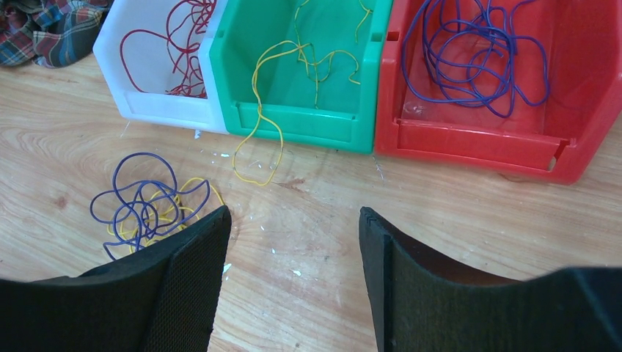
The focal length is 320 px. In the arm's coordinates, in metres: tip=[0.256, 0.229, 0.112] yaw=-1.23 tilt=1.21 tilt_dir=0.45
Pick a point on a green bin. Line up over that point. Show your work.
Green bin: at (293, 120)
Spot straight below the gripper: (337, 240)
Error right in the picture ≈ -0.022 m
Error up in the picture ≈ 0.083 m
Picture right, in the arm's axes = (cos(yaw), sin(yaw)) = (cos(-1.23), sin(-1.23)) = (0.334, -0.942)
Picture up, in the arm's axes = (-sin(yaw), cos(yaw)) = (0.942, 0.334)
Move = error right × picture right + error up × picture up = -0.022 × (0.334, -0.942) + 0.083 × (0.942, 0.334) = (0.071, 0.048) m
New position = tip + move = (0.256, 0.229) + (0.071, 0.048) = (0.327, 0.277) m
Distance to move = √(0.071² + 0.048²) = 0.086 m
Lined up before the move (within 0.02 m)? 0.086 ≥ 0.02, so no
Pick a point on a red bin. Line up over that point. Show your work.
Red bin: at (476, 144)
Spot straight below the gripper: (337, 240)
Error right in the picture ≈ 0.096 m
Error up in the picture ≈ 0.051 m
Picture right, in the arm's axes = (cos(yaw), sin(yaw)) = (cos(-1.23), sin(-1.23)) = (0.334, -0.942)
Picture up, in the arm's axes = (-sin(yaw), cos(yaw)) = (0.942, 0.334)
Move = error right × picture right + error up × picture up = 0.096 × (0.334, -0.942) + 0.051 × (0.942, 0.334) = (0.080, -0.073) m
New position = tip + move = (0.256, 0.229) + (0.080, -0.073) = (0.336, 0.156) m
Distance to move = √(0.080² + (-0.073)²) = 0.108 m
Lined up before the move (within 0.02 m)? 0.108 ≥ 0.02, so no
